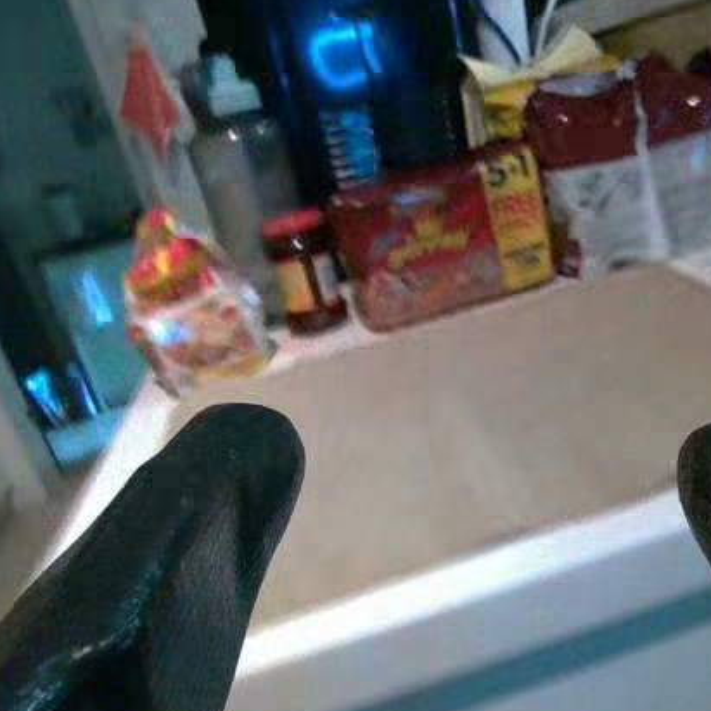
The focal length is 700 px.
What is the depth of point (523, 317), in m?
0.56
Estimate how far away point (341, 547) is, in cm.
32.7
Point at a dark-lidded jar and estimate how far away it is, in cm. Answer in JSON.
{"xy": [301, 269], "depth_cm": 62.9}
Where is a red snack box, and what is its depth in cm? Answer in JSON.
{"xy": [441, 241], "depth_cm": 59.0}
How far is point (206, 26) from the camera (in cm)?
69.8
